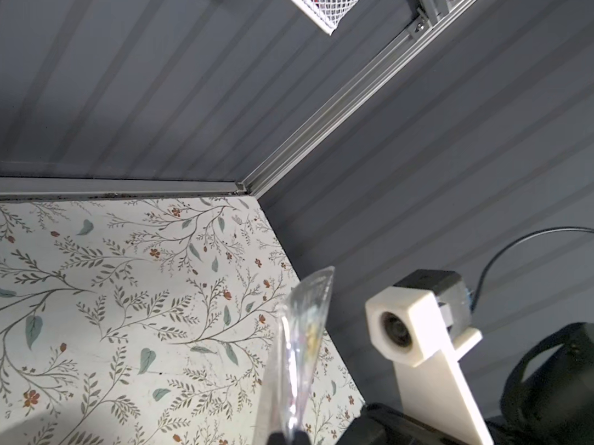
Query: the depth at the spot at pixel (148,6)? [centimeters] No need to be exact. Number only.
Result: 35
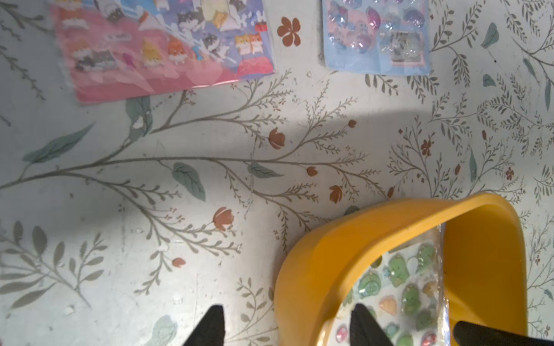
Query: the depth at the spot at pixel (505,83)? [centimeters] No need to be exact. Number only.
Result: 25
